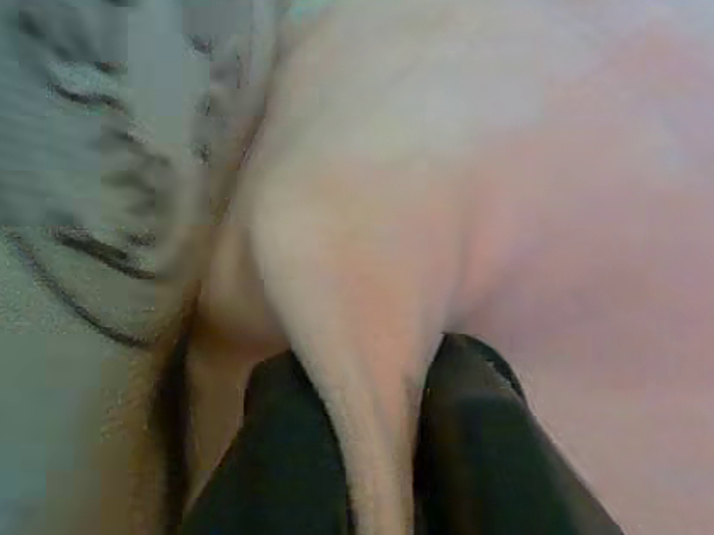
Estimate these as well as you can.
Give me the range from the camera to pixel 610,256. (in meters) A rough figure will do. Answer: 0.11 meters
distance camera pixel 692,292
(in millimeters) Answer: 108 millimeters
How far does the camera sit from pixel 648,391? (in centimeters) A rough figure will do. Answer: 10 centimeters
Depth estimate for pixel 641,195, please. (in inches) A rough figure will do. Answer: 4 inches
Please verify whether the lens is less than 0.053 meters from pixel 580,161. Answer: no
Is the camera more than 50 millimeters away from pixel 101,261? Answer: yes
